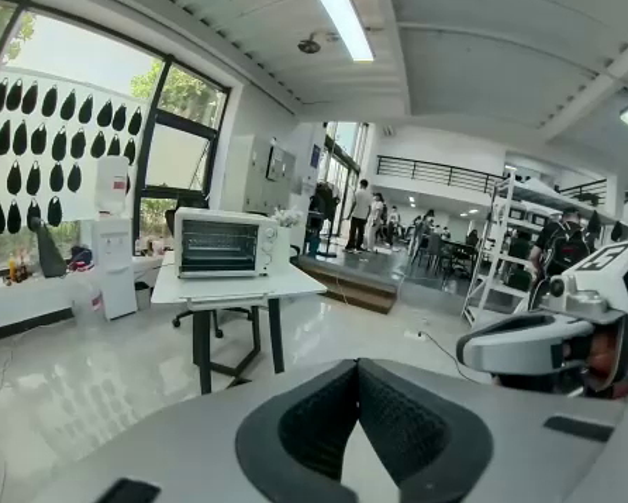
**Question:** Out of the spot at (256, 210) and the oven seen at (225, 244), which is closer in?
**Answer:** The oven seen at (225, 244) is closer to the camera.

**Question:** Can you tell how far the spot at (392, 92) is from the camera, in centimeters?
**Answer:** That's 238.4cm.

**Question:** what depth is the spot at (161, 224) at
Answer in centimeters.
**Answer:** The depth is 250.1cm.

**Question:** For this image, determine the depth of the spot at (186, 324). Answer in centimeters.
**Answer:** I'd say 174.8cm.

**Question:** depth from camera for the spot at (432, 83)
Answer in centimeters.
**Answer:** I'd say 187.7cm.

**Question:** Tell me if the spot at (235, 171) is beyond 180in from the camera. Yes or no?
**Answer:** no

